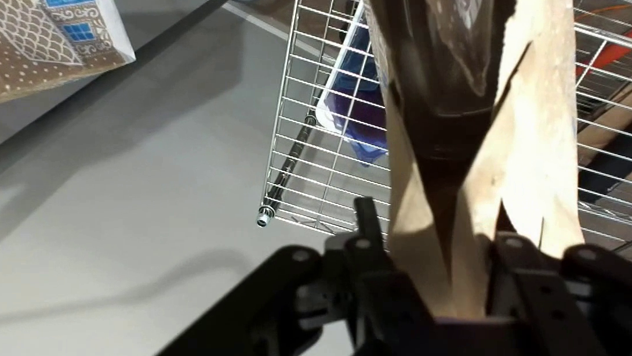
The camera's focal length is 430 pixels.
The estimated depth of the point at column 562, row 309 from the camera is 8.8cm.
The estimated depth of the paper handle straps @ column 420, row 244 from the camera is 13.7cm.
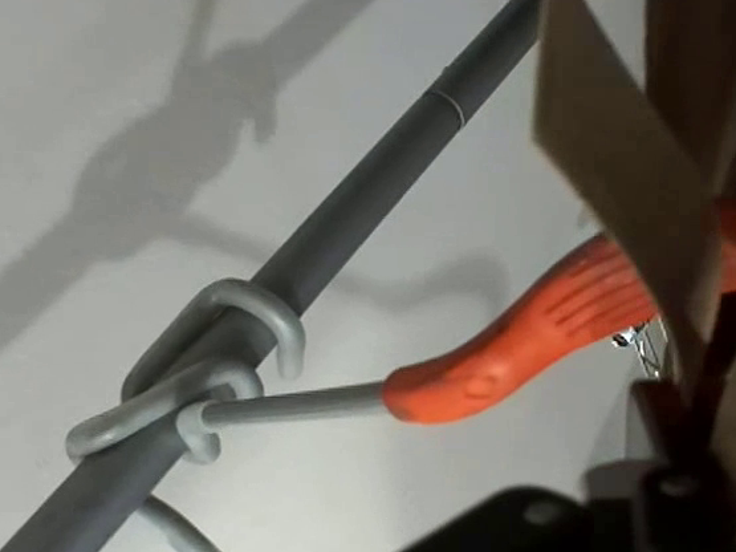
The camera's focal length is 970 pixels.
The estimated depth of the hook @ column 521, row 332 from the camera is 20.8cm.
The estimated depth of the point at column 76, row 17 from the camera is 51.9cm.
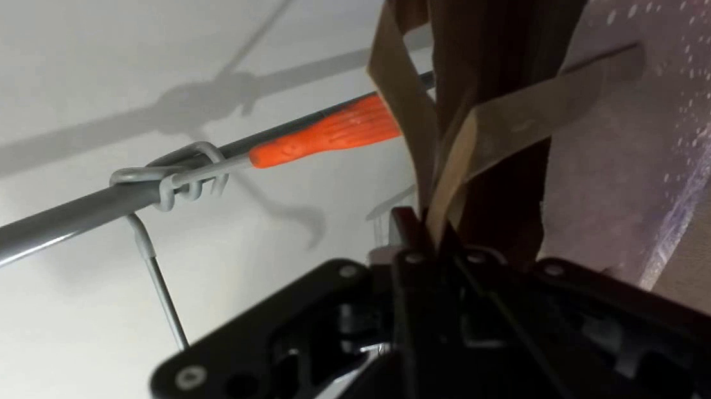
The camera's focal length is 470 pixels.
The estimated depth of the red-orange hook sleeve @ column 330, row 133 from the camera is 25.2cm.
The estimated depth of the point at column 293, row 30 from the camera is 68.5cm.
